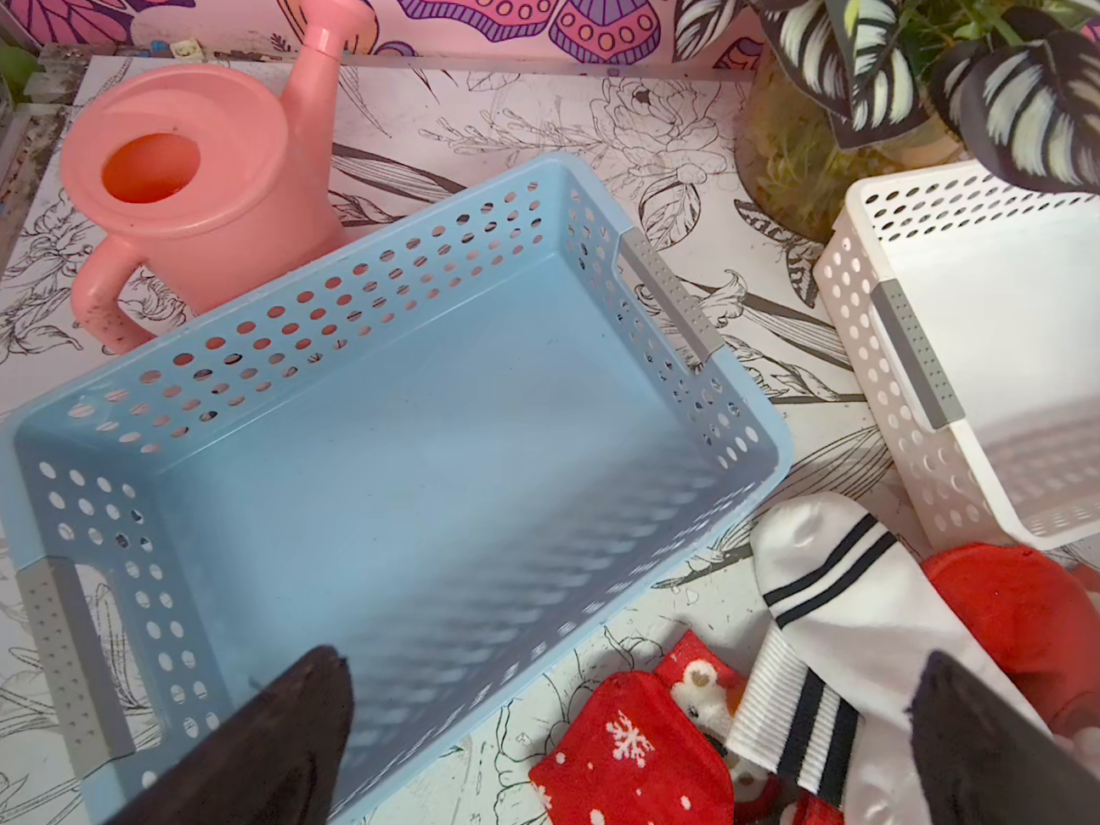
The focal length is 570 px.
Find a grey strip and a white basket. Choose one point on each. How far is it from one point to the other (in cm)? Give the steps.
Grey strip: at (894, 317), depth ~ 31.3 cm
White basket: at (1080, 374), depth ~ 40.7 cm
Difference in the image plane ~ 18.0 cm
Depth difference = 40.7 - 31.3 = 9.4 cm
Total distance = sqrt(difference in the image plane**2 + depth difference**2) = sqrt(18.0**2 + 9.4**2) = 20.3 cm
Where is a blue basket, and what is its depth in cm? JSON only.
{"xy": [418, 455], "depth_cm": 33.6}
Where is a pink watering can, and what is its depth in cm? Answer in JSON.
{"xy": [197, 161], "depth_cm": 27.2}
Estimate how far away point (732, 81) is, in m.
0.513
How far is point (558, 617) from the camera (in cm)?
30.9
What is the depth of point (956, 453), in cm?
29.4
